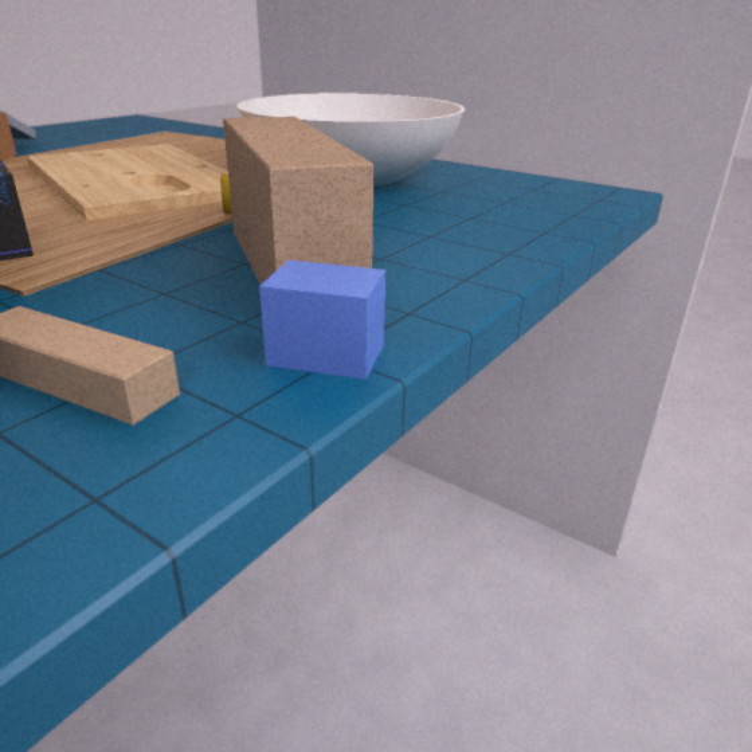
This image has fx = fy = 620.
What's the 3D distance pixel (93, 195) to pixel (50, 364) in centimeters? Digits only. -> 26
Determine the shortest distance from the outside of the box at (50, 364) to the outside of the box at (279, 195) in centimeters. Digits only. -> 7
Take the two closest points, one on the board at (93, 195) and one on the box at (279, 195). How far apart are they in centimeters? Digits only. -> 7
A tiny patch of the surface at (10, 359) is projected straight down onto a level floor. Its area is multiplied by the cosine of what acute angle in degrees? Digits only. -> 90
